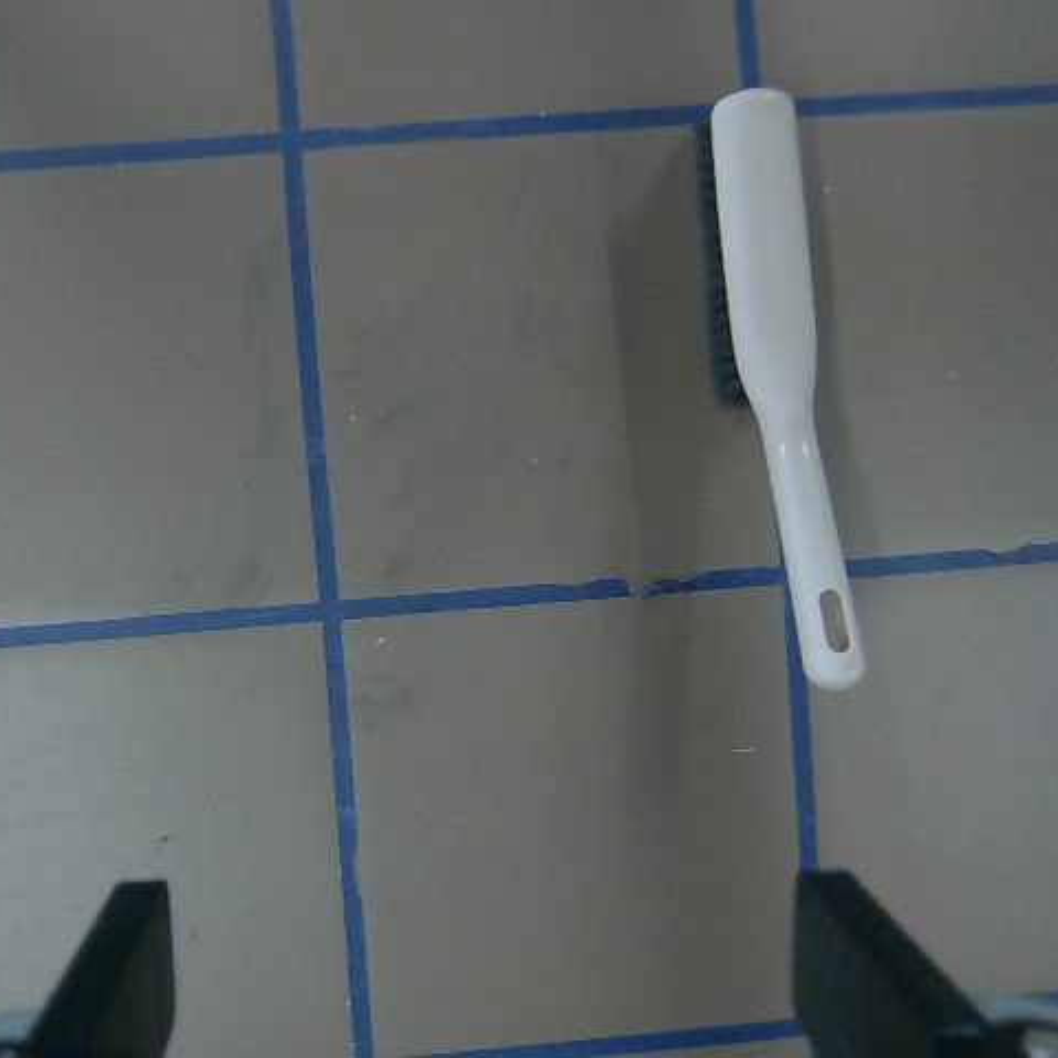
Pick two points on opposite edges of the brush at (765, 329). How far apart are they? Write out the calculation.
Actual size ≈ 26.7 cm
Edge pixels: (736, 95), (809, 679)
Size in the image = √((809 − 736)² + (679 − 95)²) = 589 px
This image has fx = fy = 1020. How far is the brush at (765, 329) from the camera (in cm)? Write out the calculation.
Distance from the camera = focal length × actual size ÷ size in the image = 1020 × 26.7 ÷ 589 = 46.2 cm
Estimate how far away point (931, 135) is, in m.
0.52
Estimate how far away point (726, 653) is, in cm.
52.9
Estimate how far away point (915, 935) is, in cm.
53.6
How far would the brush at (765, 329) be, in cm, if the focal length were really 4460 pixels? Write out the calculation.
Distance from the camera = focal length × actual size ÷ size in the image = 4460 × 26.7 ÷ 589 = 202.2 cm
